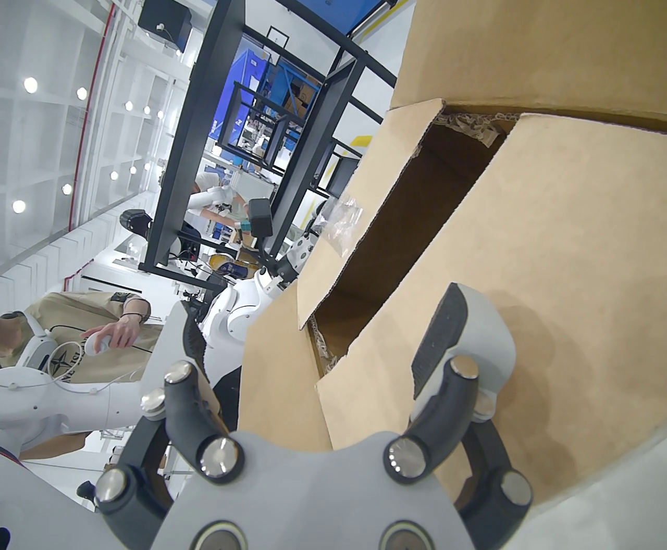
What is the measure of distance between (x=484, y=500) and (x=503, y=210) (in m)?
0.116

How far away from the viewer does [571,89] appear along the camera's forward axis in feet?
0.339

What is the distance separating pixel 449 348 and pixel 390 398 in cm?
8.4

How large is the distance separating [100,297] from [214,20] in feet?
3.017

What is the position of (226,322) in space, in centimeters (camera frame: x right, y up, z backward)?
(-17.5, -8.3, -44.8)

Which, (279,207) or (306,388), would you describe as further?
(279,207)

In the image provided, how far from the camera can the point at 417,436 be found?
0.203 ft

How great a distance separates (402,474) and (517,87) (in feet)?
0.626

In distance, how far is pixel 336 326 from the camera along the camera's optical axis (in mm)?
291

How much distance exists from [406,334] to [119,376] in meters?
0.842

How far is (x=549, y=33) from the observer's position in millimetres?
109

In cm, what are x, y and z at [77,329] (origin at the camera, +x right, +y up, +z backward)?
(-76.5, -16.1, -74.9)

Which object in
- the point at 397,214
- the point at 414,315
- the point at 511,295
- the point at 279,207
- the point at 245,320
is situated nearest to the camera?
the point at 511,295

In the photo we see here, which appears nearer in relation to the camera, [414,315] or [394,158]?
[414,315]

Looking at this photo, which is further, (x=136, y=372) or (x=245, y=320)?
(x=136, y=372)

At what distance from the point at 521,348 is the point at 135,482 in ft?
0.438

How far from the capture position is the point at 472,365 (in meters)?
0.074

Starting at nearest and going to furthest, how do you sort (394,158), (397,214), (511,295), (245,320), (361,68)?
(511,295) → (394,158) → (397,214) → (245,320) → (361,68)

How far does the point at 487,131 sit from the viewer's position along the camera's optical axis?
0.529 feet

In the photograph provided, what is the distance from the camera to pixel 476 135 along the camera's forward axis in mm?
173

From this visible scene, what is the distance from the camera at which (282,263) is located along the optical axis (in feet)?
1.374

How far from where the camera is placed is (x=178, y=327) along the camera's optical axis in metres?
0.097

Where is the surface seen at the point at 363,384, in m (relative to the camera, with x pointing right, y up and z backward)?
(0.026, -0.074, -0.170)
